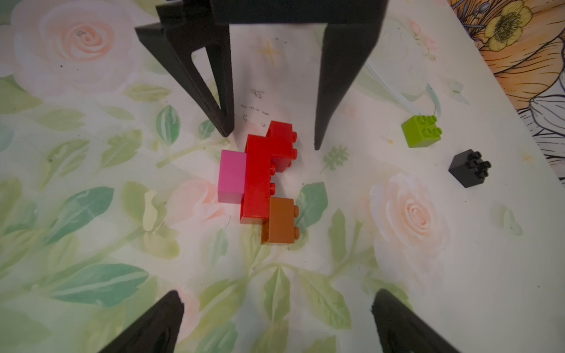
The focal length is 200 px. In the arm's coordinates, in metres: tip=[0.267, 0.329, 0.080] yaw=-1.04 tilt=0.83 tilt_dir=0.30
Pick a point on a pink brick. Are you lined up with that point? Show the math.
Pink brick: pixel (232, 162)
Going straight down, the gripper lands at: (256, 281)
Gap right in the picture ≈ -0.026 m
Gap up in the picture ≈ 0.079 m
Picture right, in the arm's axes = (cos(yaw), sin(yaw)) = (cos(-1.04), sin(-1.04)) = (0.506, -0.862)
Picture up, in the arm's axes = (-sin(yaw), cos(yaw)) = (0.862, 0.506)
Move = gap right × picture right + gap up × picture up = -0.026 × (0.506, -0.862) + 0.079 × (0.862, 0.506) = (0.055, 0.062) m
New position = tip + move = (0.267, 0.329) + (0.055, 0.062) = (0.322, 0.391) m
Distance to move = √(0.055² + 0.062²) = 0.083 m
Lined up (within 0.02 m)? 0.083 ≥ 0.02, so no
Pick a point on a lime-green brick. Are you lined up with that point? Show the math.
Lime-green brick: pixel (422, 133)
Going straight down, the gripper lands at: (256, 281)
Gap right in the picture ≈ 0.189 m
Gap up in the picture ≈ 0.150 m
Picture right, in the arm's axes = (cos(yaw), sin(yaw)) = (cos(-1.04), sin(-1.04)) = (0.506, -0.862)
Picture up, in the arm's axes = (-sin(yaw), cos(yaw)) = (0.862, 0.506)
Move = gap right × picture right + gap up × picture up = 0.189 × (0.506, -0.862) + 0.150 × (0.862, 0.506) = (0.225, -0.087) m
New position = tip + move = (0.267, 0.329) + (0.225, -0.087) = (0.492, 0.242) m
Distance to move = √(0.225² + (-0.087)²) = 0.241 m
Lined up (within 0.02 m)? 0.241 ≥ 0.02, so no
